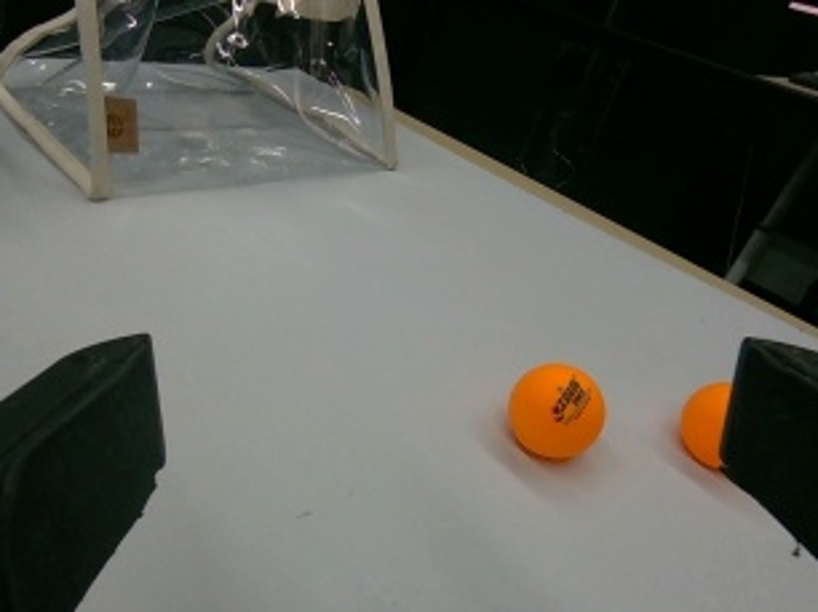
To grasp the orange ball at column 557, row 407, the gripper must open about 38 millimeters.
The range from the camera to the orange ball at column 557, row 407 is 231 millimeters.
The tan label at column 118, row 105 lies at roughly 333 millimeters from the camera.
